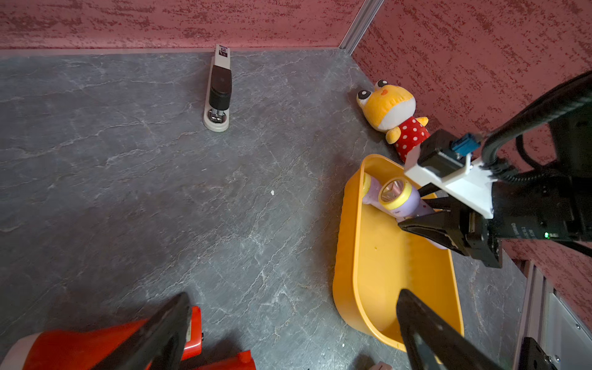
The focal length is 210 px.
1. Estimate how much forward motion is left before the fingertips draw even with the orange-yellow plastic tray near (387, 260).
About 0.184 metres.
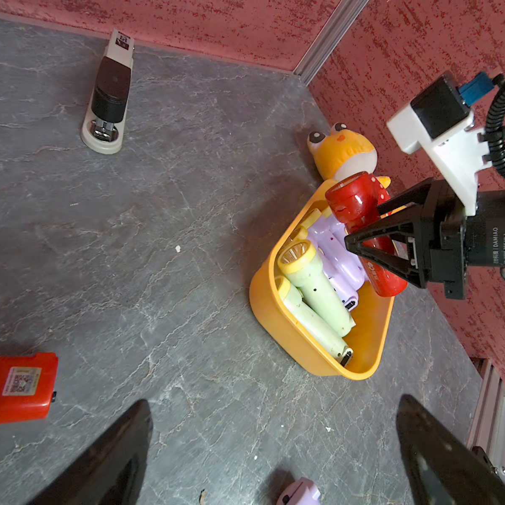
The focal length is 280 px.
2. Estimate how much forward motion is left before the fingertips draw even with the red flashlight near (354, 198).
About 0.197 metres.
